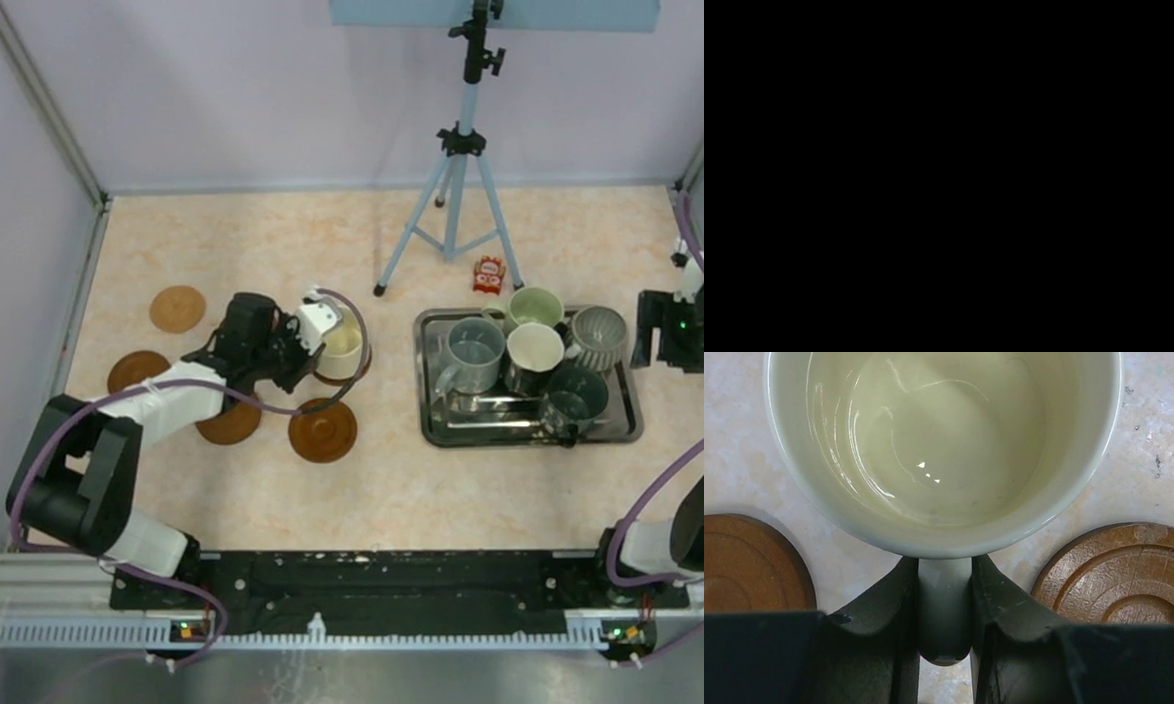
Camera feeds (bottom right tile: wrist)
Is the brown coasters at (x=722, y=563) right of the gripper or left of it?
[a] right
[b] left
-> b
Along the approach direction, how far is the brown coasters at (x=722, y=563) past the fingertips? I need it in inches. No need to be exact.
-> 1 inch
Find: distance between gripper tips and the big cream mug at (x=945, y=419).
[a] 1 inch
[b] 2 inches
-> b
